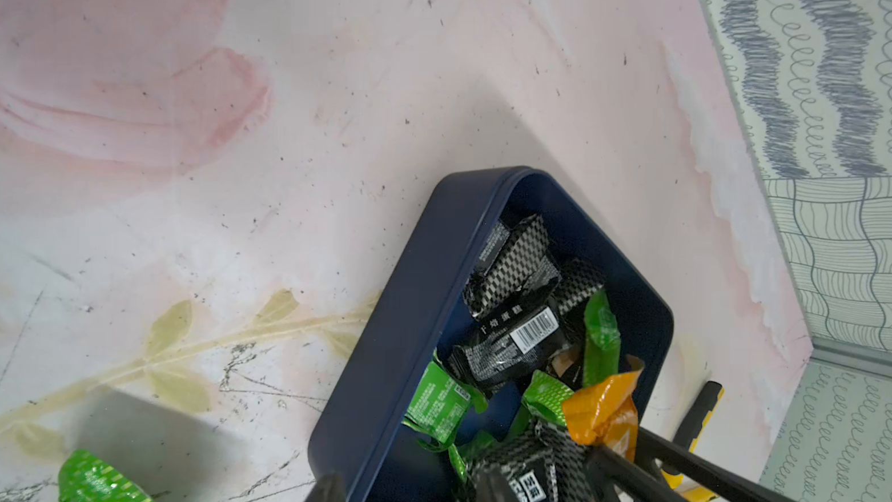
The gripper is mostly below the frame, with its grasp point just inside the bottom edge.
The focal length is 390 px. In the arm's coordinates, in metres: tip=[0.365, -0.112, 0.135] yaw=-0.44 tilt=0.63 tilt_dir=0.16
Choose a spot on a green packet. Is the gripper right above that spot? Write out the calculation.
Green packet: at (443, 399)
Where the gripper would land: (291, 358)
Gap right in the image ≈ 0.079 m
Gap up in the image ≈ -0.030 m
Image right, in the arm's axes = (cos(yaw), sin(yaw)) = (cos(-0.44), sin(-0.44)) = (0.905, -0.426)
Image up, in the arm's axes = (-sin(yaw), cos(yaw)) = (0.426, 0.905)
Move = gap right * image right + gap up * image up = 0.079 * (0.905, -0.426) + (-0.030) * (0.426, 0.905) = (0.059, -0.061) m
Goal = tip + move = (0.365, -0.112) + (0.059, -0.061) = (0.424, -0.173) m
Distance to move = sqrt(0.059^2 + (-0.061)^2) = 0.085 m
Lined up (within 0.02 m)? 0.085 >= 0.02, so no
